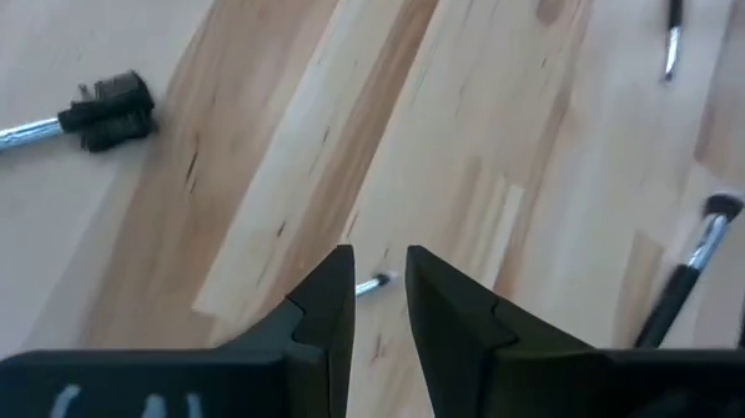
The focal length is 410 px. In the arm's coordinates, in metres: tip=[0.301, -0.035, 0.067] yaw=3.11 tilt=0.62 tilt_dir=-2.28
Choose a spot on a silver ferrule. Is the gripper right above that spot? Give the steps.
Silver ferrule: pixel (10, 137)
Going straight down, the gripper lands at: (311, 260)
Error right in the picture ≈ -0.103 m
Error up in the picture ≈ 0.041 m
Picture right, in the arm's axes = (cos(yaw), sin(yaw)) = (cos(3.11), sin(3.11)) = (-1.000, 0.032)
Picture up, in the arm's axes = (-sin(yaw), cos(yaw)) = (-0.032, -1.000)
Move = error right × picture right + error up × picture up = -0.103 × (-1.000, 0.032) + 0.041 × (-0.032, -1.000) = (0.102, -0.044) m
New position = tip + move = (0.301, -0.035) + (0.102, -0.044) = (0.403, -0.079) m
Distance to move = √(0.102² + (-0.044)²) = 0.111 m
Lined up (within 0.02 m)? 0.111 ≥ 0.02, so no
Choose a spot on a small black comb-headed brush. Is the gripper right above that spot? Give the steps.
Small black comb-headed brush: pixel (110, 117)
Going straight down, the gripper lands at: (311, 260)
Error right in the picture ≈ -0.076 m
Error up in the picture ≈ 0.050 m
Picture right, in the arm's axes = (cos(yaw), sin(yaw)) = (cos(3.11), sin(3.11)) = (-1.000, 0.032)
Picture up, in the arm's axes = (-sin(yaw), cos(yaw)) = (-0.032, -1.000)
Move = error right × picture right + error up × picture up = -0.076 × (-1.000, 0.032) + 0.050 × (-0.032, -1.000) = (0.074, -0.052) m
New position = tip + move = (0.301, -0.035) + (0.074, -0.052) = (0.375, -0.087) m
Distance to move = √(0.074² + (-0.052)²) = 0.090 m
Lined up (within 0.02 m)? 0.090 ≥ 0.02, so no
